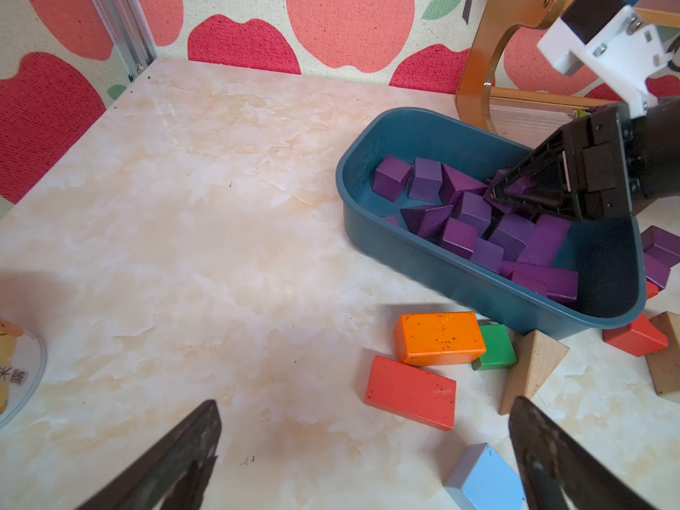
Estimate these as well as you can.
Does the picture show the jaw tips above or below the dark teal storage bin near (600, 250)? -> In the picture, the jaw tips are below the dark teal storage bin near (600, 250).
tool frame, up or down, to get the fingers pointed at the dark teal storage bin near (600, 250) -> It's down.
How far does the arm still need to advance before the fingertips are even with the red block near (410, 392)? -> Something like 70 mm.
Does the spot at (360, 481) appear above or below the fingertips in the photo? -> In the photo, the spot at (360, 481) is below the fingertips.
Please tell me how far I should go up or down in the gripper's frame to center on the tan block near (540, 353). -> Go 67 mm down.
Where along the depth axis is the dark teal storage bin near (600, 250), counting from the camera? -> The depth is 255 mm.
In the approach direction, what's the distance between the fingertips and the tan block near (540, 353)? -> Approx. 88 mm.
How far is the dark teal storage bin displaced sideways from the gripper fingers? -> It's 214 mm right.
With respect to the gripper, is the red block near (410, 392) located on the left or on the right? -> Pretty sure it's right.
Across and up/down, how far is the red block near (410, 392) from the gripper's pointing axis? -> You'd move 33 mm right and 81 mm down.
